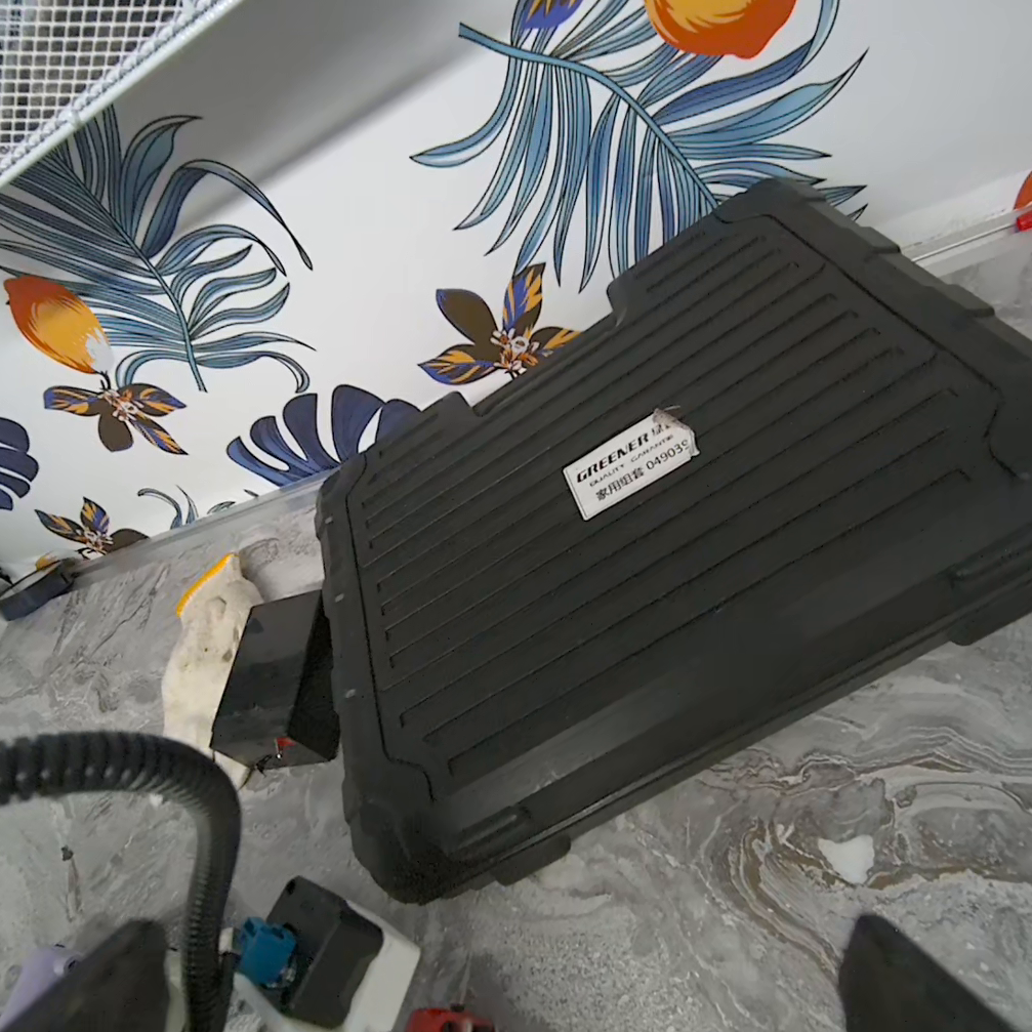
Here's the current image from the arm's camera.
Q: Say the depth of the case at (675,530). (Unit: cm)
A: Roughly 32.3cm.
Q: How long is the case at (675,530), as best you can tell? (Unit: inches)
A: Roughly 14.1in.
